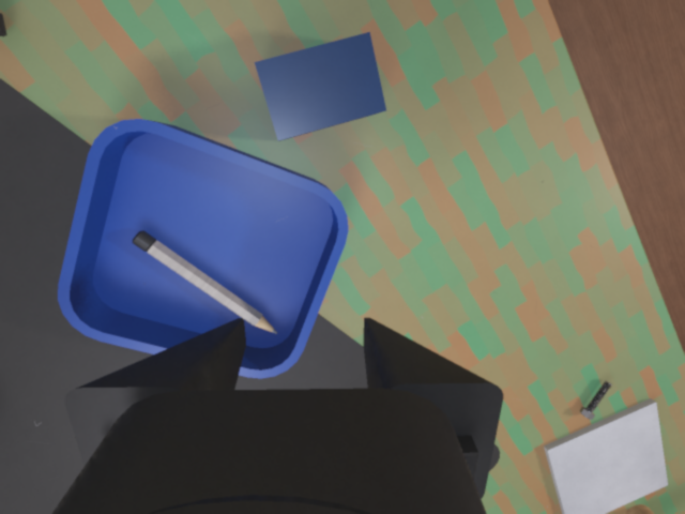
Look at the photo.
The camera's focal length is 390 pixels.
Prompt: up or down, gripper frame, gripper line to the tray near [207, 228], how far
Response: Should be 0.022 metres up.

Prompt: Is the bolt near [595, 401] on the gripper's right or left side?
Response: For the bolt near [595, 401], it's right.

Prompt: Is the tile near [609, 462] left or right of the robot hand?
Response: Right, no doubt.

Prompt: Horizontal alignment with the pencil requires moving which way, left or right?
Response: My answer: left.

